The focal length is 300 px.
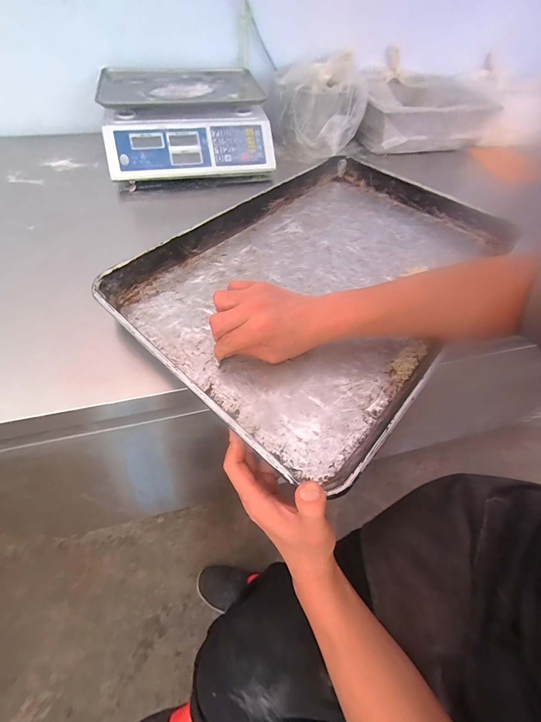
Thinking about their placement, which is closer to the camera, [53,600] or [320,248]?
[320,248]

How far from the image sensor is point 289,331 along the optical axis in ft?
1.110

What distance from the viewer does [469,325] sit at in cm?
35.7

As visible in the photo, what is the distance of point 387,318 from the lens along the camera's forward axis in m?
0.355

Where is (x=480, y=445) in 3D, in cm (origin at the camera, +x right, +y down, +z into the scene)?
(83.5, 33.3, 121.0)

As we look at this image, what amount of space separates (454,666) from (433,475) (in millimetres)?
878

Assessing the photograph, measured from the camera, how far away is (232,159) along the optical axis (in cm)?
63.9

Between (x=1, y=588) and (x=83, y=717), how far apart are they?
0.415m

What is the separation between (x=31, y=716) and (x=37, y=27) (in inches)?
64.06

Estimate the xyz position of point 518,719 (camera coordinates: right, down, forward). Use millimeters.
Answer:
(239, 346, 294)

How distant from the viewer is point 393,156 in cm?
81.3

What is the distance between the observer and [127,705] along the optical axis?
772 millimetres

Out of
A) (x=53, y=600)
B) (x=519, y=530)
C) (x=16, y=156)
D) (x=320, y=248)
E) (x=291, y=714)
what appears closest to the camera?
(x=291, y=714)

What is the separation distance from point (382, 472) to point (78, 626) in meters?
1.040

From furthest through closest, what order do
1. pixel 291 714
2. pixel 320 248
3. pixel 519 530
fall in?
1. pixel 320 248
2. pixel 519 530
3. pixel 291 714

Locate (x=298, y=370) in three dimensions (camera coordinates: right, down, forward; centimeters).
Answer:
(3.6, 1.2, 39.3)

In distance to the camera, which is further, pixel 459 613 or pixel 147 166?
pixel 147 166

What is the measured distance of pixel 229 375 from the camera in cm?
38.4

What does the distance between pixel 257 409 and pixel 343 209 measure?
0.470 m

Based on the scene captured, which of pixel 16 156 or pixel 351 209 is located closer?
pixel 351 209

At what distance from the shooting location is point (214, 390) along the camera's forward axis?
37.0cm

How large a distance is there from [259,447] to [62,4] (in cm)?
105.8

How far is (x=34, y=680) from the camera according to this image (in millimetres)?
781
